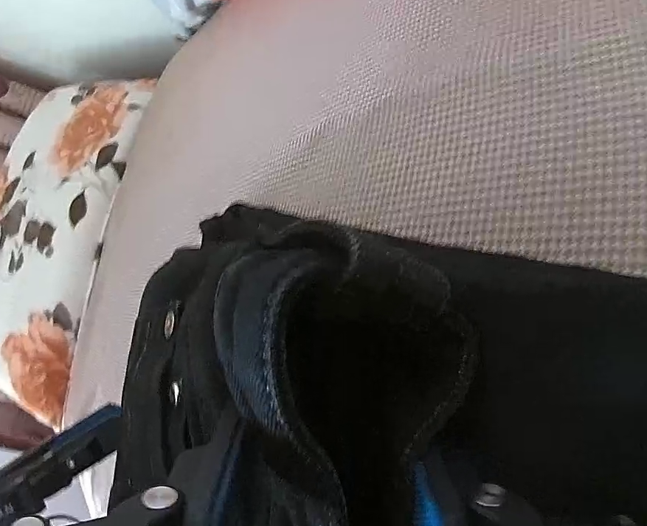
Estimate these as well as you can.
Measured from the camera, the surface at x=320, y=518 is 9.6 centimetres away.
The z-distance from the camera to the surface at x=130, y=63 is 83.8 centimetres.
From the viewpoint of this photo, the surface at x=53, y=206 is 65.4 centimetres away.
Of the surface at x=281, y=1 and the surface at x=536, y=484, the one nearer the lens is the surface at x=536, y=484.
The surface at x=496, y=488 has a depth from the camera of 7.8 centimetres.
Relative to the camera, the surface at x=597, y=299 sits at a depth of 9.2 centimetres.
